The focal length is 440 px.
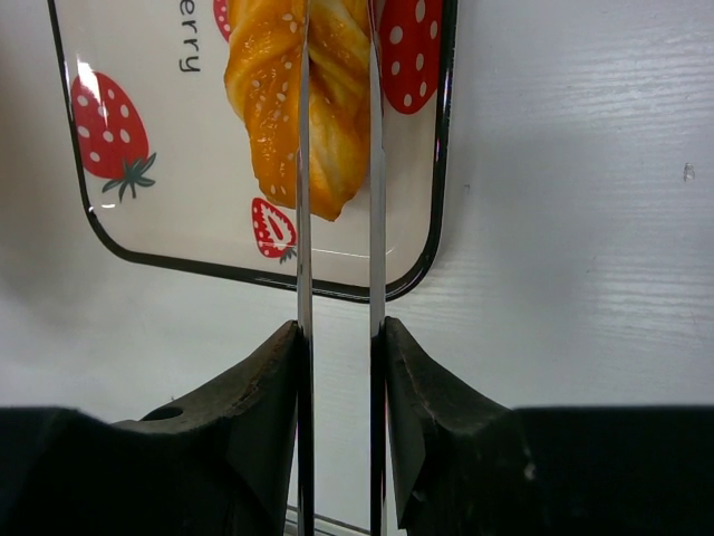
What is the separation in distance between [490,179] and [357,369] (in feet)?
0.45

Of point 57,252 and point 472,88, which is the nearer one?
point 472,88

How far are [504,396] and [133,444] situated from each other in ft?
0.74

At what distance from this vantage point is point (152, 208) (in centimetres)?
31.0

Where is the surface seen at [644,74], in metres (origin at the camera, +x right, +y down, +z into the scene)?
(0.114, -0.079, 0.175)

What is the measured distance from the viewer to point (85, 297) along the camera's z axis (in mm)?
373

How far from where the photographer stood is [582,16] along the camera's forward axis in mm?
178

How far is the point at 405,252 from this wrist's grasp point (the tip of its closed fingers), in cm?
9.4

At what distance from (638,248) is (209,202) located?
0.24 meters

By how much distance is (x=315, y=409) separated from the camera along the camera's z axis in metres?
0.30

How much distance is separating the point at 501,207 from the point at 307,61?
0.362 feet

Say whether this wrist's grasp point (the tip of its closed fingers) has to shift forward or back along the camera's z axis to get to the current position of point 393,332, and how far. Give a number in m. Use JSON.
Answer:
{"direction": "back", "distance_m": 0.023}

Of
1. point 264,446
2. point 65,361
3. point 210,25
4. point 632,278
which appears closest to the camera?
point 264,446

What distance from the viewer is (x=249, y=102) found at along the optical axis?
0.20m

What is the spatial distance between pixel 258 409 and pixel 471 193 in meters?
0.17

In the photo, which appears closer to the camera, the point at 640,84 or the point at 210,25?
the point at 640,84

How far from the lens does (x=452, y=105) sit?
0.680 ft

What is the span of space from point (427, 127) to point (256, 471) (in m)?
0.18

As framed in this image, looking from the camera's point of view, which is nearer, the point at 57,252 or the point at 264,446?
the point at 264,446

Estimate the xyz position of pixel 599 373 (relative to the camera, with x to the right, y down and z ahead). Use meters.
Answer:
(0.118, 0.050, 0.214)

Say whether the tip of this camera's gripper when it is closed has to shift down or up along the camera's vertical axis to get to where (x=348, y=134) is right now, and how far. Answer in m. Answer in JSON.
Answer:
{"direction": "up", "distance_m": 0.078}

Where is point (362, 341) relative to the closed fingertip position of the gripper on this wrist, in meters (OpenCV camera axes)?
(0.007, 0.023, 0.117)

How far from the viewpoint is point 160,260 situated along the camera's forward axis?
30.5cm

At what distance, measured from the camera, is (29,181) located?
0.36m

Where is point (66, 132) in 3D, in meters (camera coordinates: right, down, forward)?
(-0.219, -0.104, 0.326)

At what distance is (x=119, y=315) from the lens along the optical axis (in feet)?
1.18

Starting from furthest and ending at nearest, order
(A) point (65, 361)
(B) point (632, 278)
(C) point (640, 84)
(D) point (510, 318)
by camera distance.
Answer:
(A) point (65, 361)
(D) point (510, 318)
(B) point (632, 278)
(C) point (640, 84)
